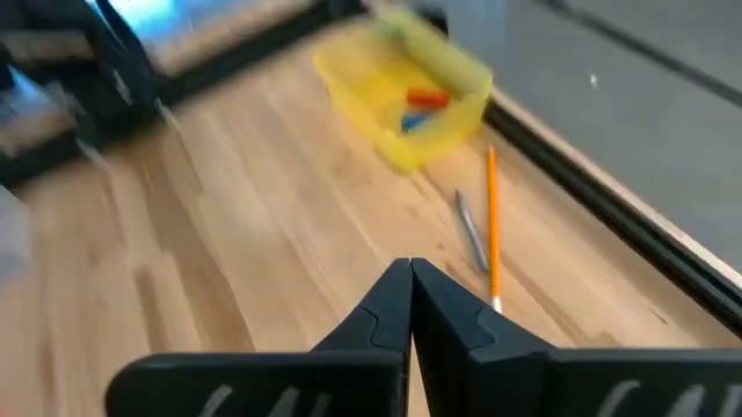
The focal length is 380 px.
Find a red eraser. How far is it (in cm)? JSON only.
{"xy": [429, 99], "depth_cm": 44.7}
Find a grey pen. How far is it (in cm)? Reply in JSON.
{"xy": [462, 207], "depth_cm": 37.1}
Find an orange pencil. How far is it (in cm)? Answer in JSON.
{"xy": [490, 152], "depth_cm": 39.9}
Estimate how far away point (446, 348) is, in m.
0.069
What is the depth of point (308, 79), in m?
0.518
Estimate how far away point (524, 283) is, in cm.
32.3
